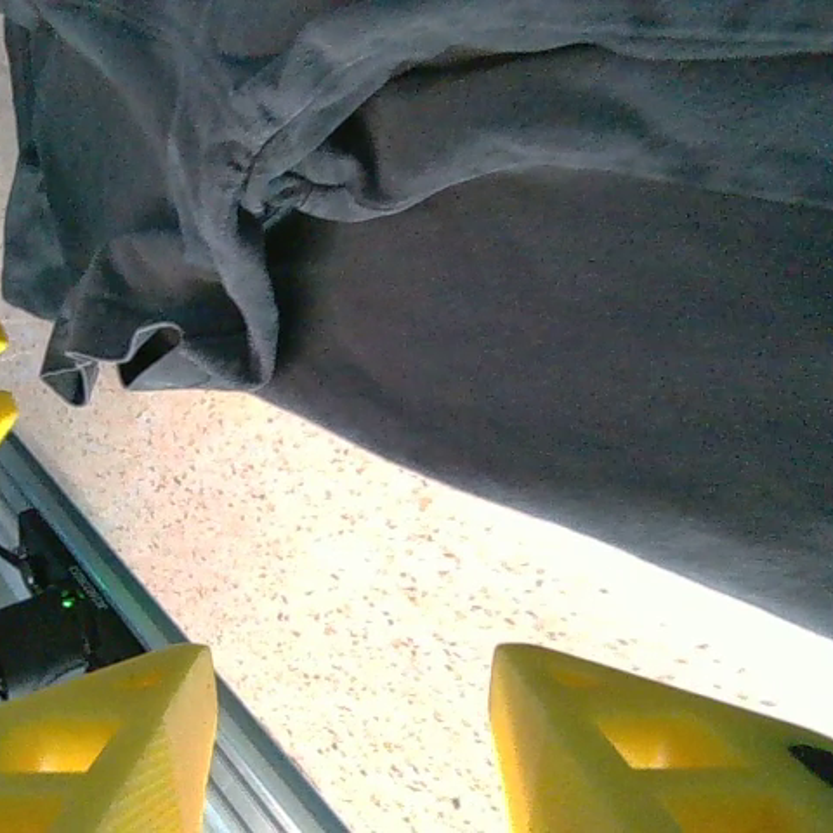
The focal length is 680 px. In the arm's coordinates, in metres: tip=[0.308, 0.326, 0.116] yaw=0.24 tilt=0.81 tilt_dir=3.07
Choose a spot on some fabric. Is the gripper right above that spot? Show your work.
Fabric: at (552, 250)
Spot straight below the gripper: (649, 493)
Offset right in the picture ~ -0.028 m
Offset up in the picture ~ 0.057 m
Picture right, in the arm's axes = (cos(yaw), sin(yaw)) = (cos(0.24), sin(0.24)) = (0.971, 0.238)
Picture up, in the arm's axes = (-sin(yaw), cos(yaw)) = (-0.238, 0.971)
Move = offset right * picture right + offset up * picture up = -0.028 * (0.971, 0.238) + 0.057 * (-0.238, 0.971) = (-0.041, 0.049) m
Goal = tip + move = (0.308, 0.326) + (-0.041, 0.049) = (0.267, 0.375) m
Length of the move = sqrt((-0.041)**2 + 0.049**2) = 0.064 m
Lined up (within 0.02 m)? 0.064 >= 0.02, so no
